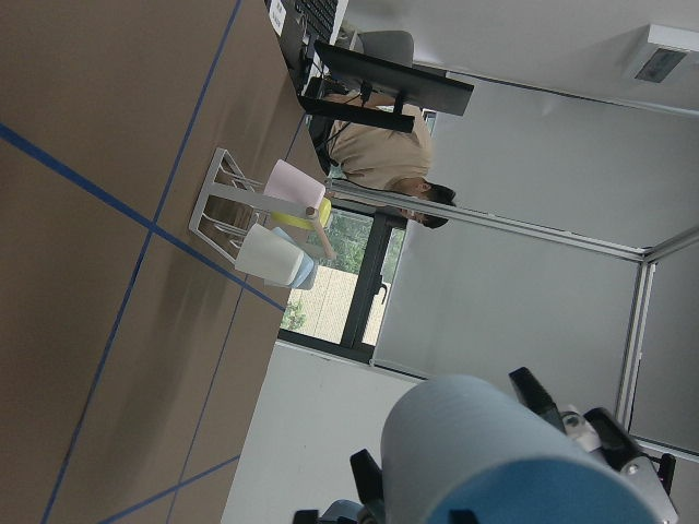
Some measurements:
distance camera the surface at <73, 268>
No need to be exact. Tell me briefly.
51 cm or so.

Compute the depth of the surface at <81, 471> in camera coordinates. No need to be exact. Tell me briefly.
Around 61 cm.

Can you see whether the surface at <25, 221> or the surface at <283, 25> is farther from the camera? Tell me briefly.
It would be the surface at <283, 25>.

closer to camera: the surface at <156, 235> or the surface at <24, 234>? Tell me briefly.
Going with the surface at <24, 234>.

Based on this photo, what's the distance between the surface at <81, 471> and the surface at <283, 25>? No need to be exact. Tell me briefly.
Just about 82 cm.

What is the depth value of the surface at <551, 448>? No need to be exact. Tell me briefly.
19 cm from the camera.

